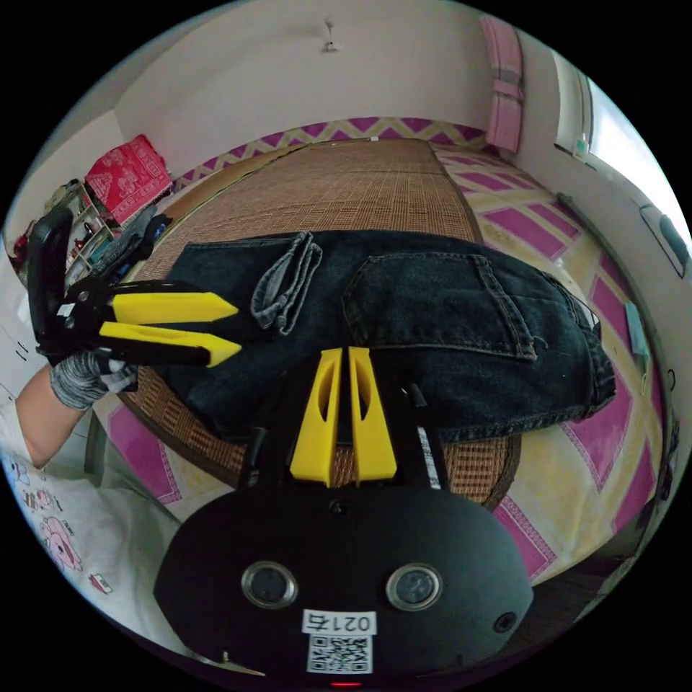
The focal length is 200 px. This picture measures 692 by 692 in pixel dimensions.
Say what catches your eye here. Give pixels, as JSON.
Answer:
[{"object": "woven mat", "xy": [374, 180]}, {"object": "pink-and-yellow diamond sheet", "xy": [556, 231]}]

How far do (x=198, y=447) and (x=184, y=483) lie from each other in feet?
0.221

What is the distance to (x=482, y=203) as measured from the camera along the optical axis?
0.427 meters

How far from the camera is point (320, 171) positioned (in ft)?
2.181

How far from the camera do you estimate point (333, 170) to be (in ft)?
2.148

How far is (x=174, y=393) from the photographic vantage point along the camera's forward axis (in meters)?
0.245

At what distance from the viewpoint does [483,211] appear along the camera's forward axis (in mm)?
401

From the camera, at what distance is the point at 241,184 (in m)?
0.774

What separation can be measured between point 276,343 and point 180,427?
0.196 m

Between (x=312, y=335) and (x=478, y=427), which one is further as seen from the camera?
(x=312, y=335)

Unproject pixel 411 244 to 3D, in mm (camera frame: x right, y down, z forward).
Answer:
(104, -177, 299)

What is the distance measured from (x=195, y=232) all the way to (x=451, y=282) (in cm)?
82.7

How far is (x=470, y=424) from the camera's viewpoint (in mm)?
180

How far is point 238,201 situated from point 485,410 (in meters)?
0.988

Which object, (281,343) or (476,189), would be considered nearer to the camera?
(281,343)

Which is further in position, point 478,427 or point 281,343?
point 281,343

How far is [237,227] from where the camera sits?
477 mm

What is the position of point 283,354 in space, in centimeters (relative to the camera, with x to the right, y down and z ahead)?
(-8.2, 0.3, 25.1)
